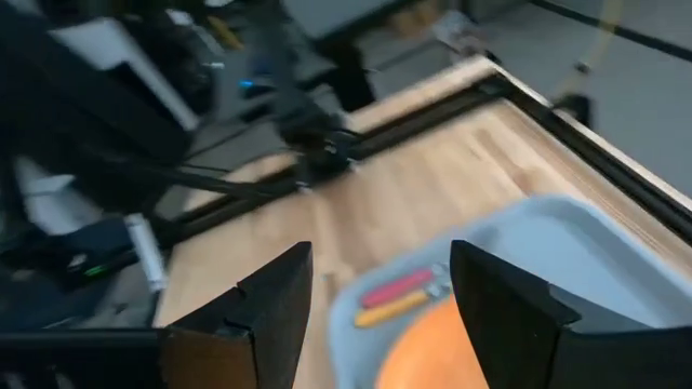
jaw tips to the handle at pixel (x=371, y=317) forward along the approach axis: 0.263 meters
the handle at pixel (x=371, y=317) offset above or below gripper aim (wrist camera): down 0.243 meters
